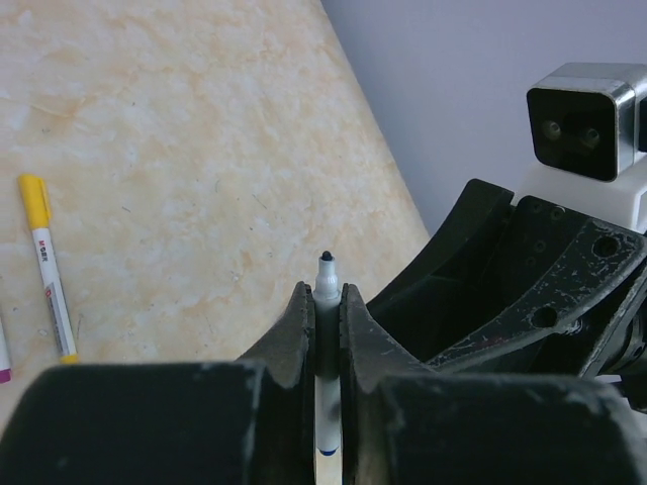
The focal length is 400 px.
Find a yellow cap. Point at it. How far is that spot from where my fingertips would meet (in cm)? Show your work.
Where the fingertips would meet: pixel (331, 294), depth: about 14.9 cm
Yellow cap: pixel (32, 186), depth: about 28.1 cm
Forward = object depth - fingertip depth = 28.1 - 14.9 = 13.2 cm
Right of the fingertips: about -21.4 cm
Down from the fingertips: about -6.0 cm
Straight-line distance = sqrt(forward^2 + right^2 + down^2) = sqrt(13.2^2 + (-21.4)^2 + (-6.0)^2) = 25.8 cm
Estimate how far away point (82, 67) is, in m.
0.347
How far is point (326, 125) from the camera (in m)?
0.609
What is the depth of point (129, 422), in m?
0.031
